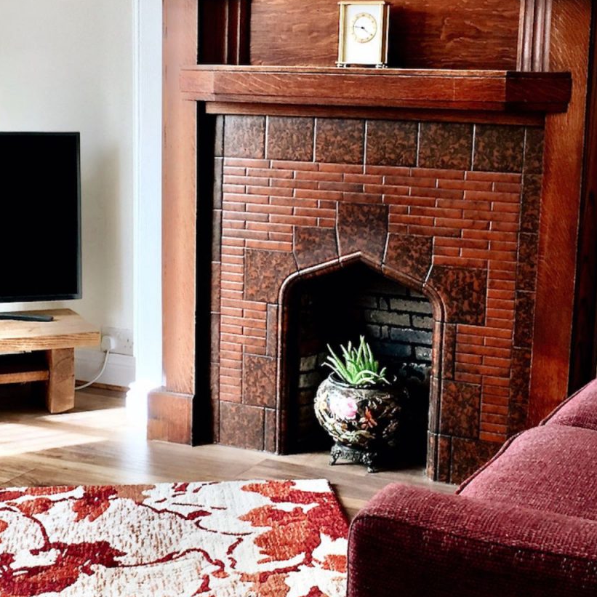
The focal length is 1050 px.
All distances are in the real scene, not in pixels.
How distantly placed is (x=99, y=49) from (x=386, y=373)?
70.2 inches

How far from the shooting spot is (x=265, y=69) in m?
3.30

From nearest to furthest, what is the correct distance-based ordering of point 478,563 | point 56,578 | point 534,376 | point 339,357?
point 478,563, point 56,578, point 534,376, point 339,357

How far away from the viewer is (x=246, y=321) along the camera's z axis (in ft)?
11.7

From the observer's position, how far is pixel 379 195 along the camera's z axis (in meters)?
3.30

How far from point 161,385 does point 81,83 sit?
1.32m

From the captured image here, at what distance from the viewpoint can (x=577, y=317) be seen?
3.11 meters

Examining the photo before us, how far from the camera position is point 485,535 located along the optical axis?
124 centimetres

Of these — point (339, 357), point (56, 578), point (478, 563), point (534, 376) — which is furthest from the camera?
point (339, 357)

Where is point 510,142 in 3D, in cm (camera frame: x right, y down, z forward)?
(63, -46, 311)

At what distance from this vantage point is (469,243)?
322 centimetres

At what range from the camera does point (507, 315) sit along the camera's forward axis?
10.5ft

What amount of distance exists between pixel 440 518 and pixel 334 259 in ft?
7.13

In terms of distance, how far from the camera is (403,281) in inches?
132

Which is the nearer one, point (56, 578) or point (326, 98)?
point (56, 578)

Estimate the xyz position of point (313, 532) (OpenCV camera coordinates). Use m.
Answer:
(0.04, 0.63, 2.84)

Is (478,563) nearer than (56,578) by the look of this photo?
Yes

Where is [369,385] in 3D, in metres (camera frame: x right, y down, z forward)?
(0.23, 0.28, 3.40)

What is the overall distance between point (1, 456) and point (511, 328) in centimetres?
172

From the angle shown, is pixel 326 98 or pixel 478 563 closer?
pixel 478 563

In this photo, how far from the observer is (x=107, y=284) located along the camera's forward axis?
437cm

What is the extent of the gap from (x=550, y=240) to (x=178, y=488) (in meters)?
1.33

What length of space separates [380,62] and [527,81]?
47cm
